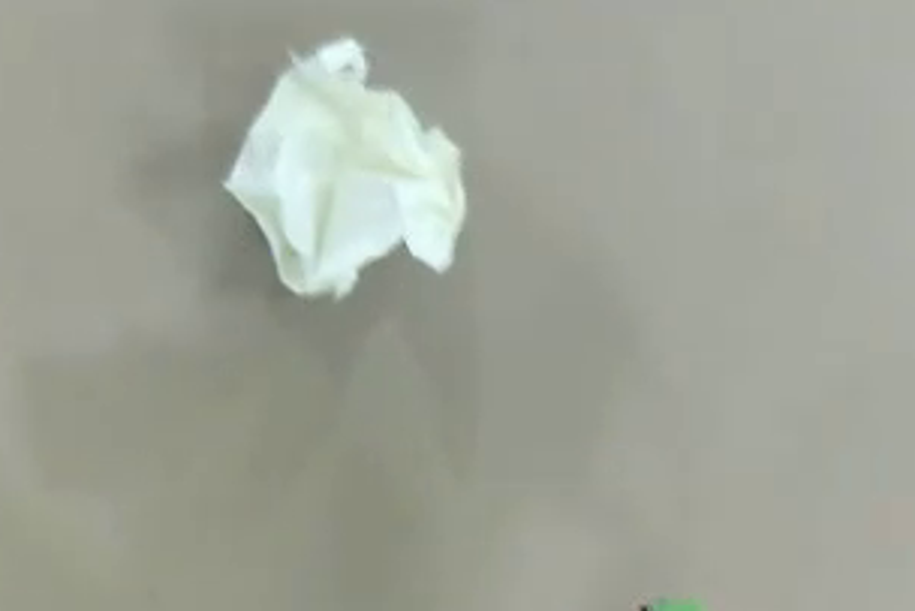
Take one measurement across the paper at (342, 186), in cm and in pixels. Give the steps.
Physical span: about 5.1 cm
Edge pixels: (271, 252), (418, 118)
Span in pixels = sqrt((418 - 271)^2 + (252 - 118)^2) = 199 px
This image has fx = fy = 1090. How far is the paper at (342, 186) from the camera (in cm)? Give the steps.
Depth = focal length * physical span / span in pixels = 1090 * 5.1 / 199 = 27.9 cm
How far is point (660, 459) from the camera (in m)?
0.305
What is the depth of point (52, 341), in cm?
29.3
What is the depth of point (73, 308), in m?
0.293
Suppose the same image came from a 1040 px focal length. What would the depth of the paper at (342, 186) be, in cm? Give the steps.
Depth = focal length * physical span / span in pixels = 1040 * 5.1 / 199 = 26.7 cm
